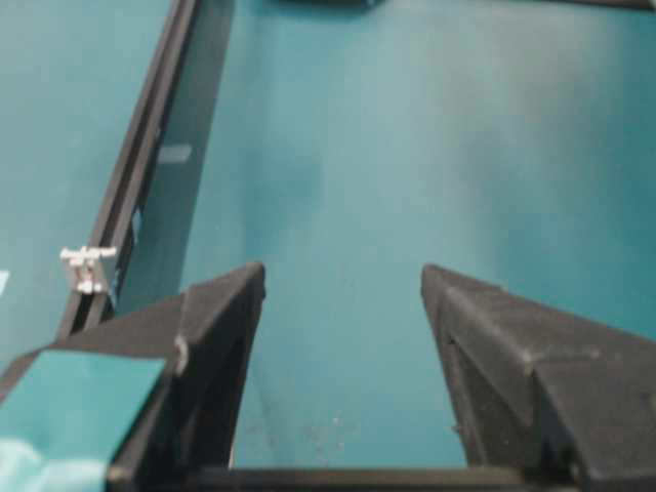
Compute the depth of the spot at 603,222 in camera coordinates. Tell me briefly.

Estimated at 18.5 in.

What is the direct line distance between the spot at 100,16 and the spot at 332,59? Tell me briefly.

~8.4 in

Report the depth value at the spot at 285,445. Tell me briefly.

Depth: 13.3 in.

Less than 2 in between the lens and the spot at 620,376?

No

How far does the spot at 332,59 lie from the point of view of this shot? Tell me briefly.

23.1 in, roughly.

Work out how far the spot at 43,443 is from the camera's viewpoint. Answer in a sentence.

It's about 2.7 in away.

